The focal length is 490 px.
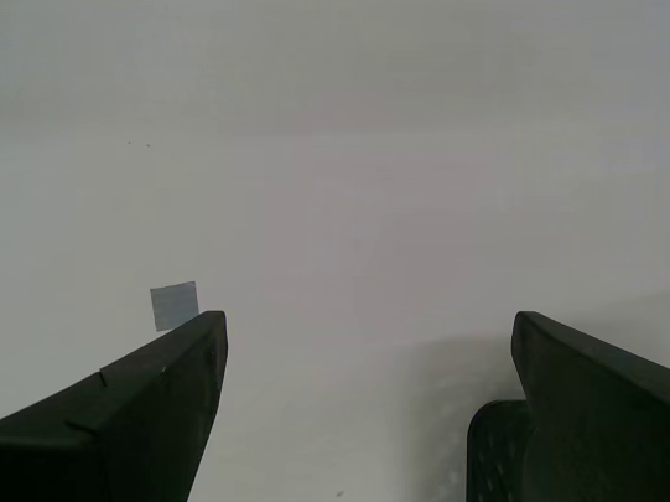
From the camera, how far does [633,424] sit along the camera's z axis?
0.071m

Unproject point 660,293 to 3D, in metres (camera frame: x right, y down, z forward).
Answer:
(0.225, 0.029, 0.339)

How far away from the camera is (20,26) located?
0.240 metres

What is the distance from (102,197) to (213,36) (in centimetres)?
10.7

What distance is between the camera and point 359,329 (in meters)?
0.278

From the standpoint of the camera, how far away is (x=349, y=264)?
0.279 metres

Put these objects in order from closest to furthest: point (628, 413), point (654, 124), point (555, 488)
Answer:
point (628, 413), point (555, 488), point (654, 124)

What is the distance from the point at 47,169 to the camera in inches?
9.41

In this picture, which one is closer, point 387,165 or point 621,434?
point 621,434

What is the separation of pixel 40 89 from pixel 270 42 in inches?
4.85

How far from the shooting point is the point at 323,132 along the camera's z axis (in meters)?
0.280

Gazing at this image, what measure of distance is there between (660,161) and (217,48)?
12.21 inches

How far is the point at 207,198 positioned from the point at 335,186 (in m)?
0.072

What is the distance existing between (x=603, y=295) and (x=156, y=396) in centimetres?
32.8

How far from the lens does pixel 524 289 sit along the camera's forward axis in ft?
1.015

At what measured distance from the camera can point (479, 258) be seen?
302 mm

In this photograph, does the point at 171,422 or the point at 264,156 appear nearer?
the point at 171,422

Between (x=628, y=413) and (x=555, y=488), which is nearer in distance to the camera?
(x=628, y=413)

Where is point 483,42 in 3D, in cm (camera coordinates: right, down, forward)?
(9.5, -13.4, 31.4)

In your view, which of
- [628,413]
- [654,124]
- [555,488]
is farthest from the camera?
[654,124]

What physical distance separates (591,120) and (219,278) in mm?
268

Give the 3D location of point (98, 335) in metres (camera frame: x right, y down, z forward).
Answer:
(-0.120, 0.043, 0.243)

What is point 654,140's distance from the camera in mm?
347
